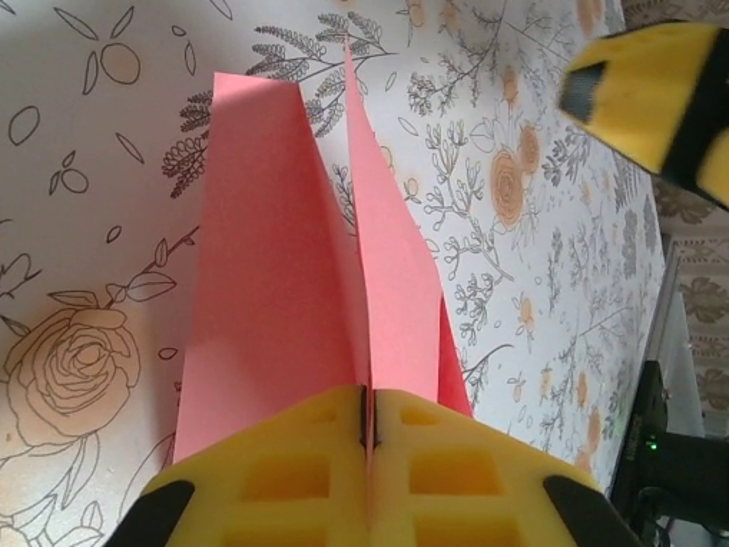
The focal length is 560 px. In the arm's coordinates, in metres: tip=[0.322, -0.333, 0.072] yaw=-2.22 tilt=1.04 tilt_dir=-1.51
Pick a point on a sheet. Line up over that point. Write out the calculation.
Sheet: pixel (73, 5)
Going straight down, the gripper lands at: (181, 388)
Gap right in the image ≈ -0.029 m
Gap up in the image ≈ 0.081 m
Image right, in the arm's axes = (cos(yaw), sin(yaw)) = (cos(-2.22), sin(-2.22)) = (-0.605, -0.797)
Image up, in the arm's axes = (-sin(yaw), cos(yaw)) = (0.797, -0.605)
Move = gap right × image right + gap up × image up = -0.029 × (-0.605, -0.797) + 0.081 × (0.797, -0.605) = (0.082, -0.026) m
Target = tip + move = (0.322, -0.333) + (0.082, -0.026) = (0.404, -0.359) m
Length of the move = √(0.082² + (-0.026)²) = 0.086 m
Lined up before moving (within 0.02 m)? 0.086 ≥ 0.02, so no
